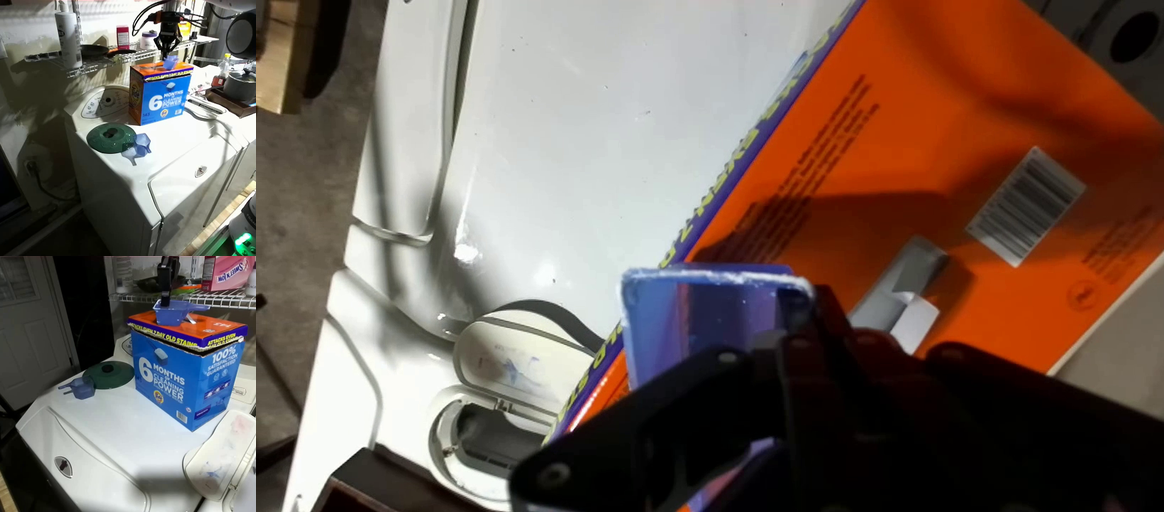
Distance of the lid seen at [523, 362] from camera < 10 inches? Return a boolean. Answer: False
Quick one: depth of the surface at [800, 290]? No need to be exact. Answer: 6 inches
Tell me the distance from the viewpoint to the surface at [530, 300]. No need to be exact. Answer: 20 inches
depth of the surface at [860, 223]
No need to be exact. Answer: 7 inches
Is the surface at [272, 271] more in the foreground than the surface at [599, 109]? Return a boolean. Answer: False
